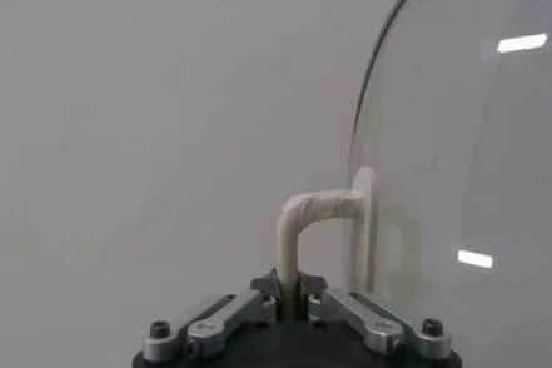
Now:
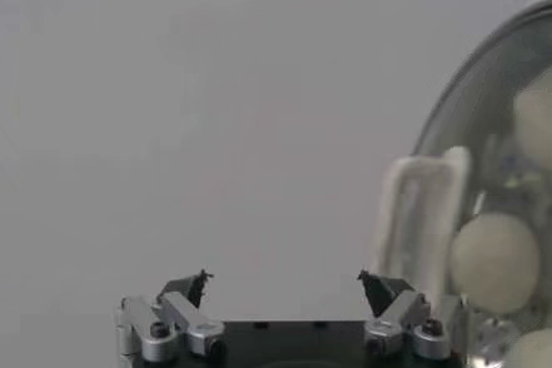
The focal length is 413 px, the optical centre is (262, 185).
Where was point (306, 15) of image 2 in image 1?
out of view
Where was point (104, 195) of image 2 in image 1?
[278, 59]
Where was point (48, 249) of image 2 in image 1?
[228, 115]
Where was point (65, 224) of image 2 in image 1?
[243, 90]
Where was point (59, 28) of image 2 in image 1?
out of view
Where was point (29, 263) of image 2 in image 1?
[212, 129]
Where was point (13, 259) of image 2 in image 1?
[198, 126]
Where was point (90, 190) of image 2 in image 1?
[265, 56]
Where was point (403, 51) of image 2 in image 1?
out of view
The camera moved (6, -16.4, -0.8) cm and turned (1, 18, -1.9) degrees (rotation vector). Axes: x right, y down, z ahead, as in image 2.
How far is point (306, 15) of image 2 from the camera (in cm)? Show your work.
Match in image 1: out of view, so can't triangulate
Depth ≈ 55.9 cm
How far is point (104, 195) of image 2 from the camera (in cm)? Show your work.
Match in image 1: (278, 59)
Lens distortion: small
With the camera's turn undone = (278, 59) rotated by (-1, -18, 1.9) degrees = (150, 61)
Disparity in y = 61 - 195 = -134 px
Pixels from centre = 61 - 185 = -124 px
Depth = (focal length · move down - pixels from centre · move ahead) / disparity = (413 · (-16.4) - (-124) · (-0.8)) / (-134) = (-6773.2 - 99.2) / (-134) = -6872.4 / (-134) = 51.3 cm
